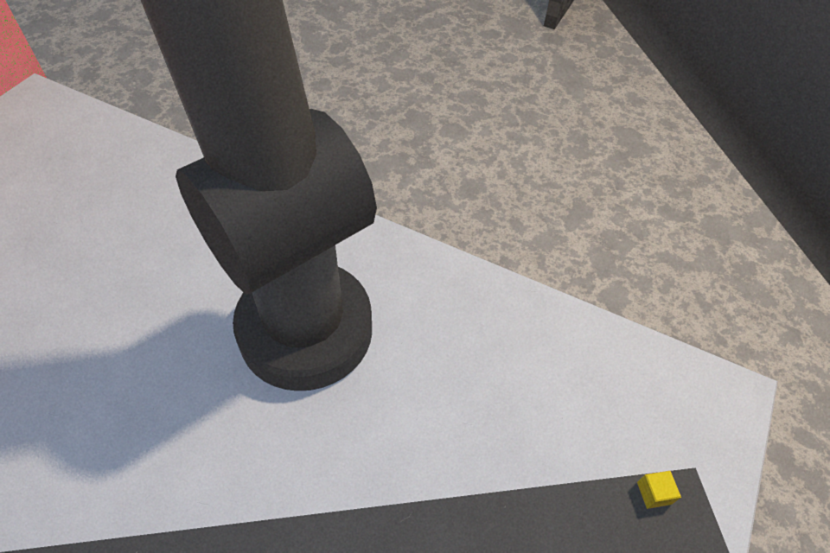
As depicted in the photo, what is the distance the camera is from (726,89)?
8.9 cm

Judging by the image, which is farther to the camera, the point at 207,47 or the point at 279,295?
the point at 279,295

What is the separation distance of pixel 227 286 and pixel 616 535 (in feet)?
1.336

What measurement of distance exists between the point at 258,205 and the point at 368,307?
197 mm

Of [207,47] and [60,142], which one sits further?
[60,142]

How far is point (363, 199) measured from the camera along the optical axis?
1.348 ft

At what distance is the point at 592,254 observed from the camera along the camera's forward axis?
5.319ft

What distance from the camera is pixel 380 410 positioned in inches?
20.70

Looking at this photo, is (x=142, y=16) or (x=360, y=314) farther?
(x=142, y=16)

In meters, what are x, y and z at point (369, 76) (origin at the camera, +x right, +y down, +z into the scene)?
(-0.151, -0.667, 2.037)

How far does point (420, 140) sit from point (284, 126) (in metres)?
1.542

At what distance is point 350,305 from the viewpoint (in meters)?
0.546

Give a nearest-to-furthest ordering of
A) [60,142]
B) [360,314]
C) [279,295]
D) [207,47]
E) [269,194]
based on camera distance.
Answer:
[207,47] < [269,194] < [279,295] < [360,314] < [60,142]

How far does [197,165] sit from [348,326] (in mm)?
203

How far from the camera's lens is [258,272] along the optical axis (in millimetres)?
386

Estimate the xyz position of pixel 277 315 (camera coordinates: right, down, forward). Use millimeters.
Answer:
(-108, 31, 482)

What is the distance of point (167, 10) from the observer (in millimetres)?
301

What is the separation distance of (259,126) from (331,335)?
0.227 meters

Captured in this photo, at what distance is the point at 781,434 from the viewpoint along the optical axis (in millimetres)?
1342

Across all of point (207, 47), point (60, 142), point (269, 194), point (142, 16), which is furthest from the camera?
point (142, 16)

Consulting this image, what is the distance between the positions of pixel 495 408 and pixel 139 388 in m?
0.309

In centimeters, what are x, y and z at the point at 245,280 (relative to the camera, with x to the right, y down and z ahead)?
(-10.9, 0.3, 39.4)

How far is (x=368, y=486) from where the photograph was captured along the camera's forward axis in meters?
0.488
